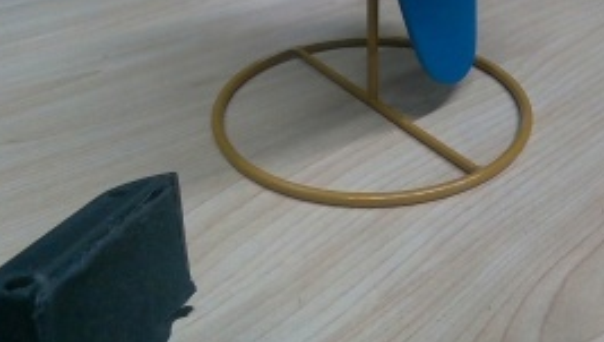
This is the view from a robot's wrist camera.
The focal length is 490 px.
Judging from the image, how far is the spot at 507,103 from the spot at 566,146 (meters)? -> 0.043 m
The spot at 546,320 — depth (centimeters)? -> 14.1 cm
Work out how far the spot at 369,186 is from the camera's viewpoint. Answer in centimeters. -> 20.0 cm
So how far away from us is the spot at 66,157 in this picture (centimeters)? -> 23.8 cm
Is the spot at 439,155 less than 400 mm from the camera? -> yes
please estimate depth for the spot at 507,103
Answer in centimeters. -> 24.2 cm
